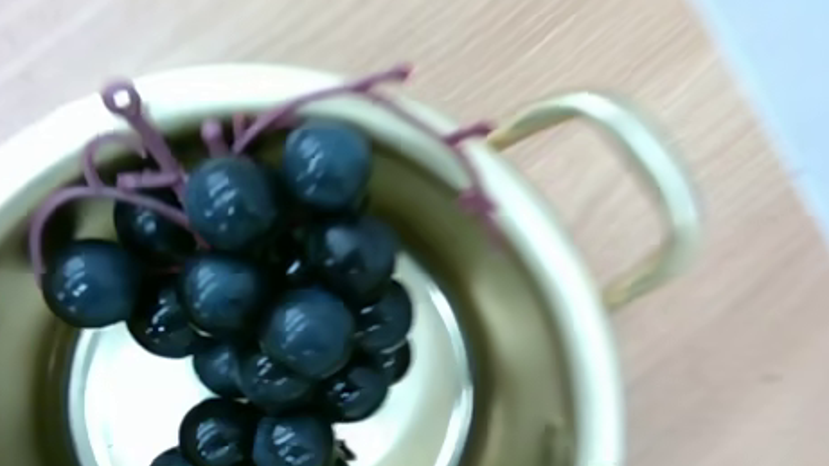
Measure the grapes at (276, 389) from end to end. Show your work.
Real size ≈ 1.6 cm
Edge pixels: (238, 366), (298, 402)
Size in pixels = √((298 - 238)² + (402 - 366)²) = 70 px
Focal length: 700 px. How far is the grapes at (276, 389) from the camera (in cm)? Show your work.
Depth = focal length · real size / size in pixels = 700 · 1.6 / 70 = 16.0 cm
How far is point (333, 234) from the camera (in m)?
0.155
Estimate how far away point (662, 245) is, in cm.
26.0
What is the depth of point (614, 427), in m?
0.172
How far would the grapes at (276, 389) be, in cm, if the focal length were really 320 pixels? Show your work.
Depth = focal length · real size / size in pixels = 320 · 1.6 / 70 = 7.3 cm
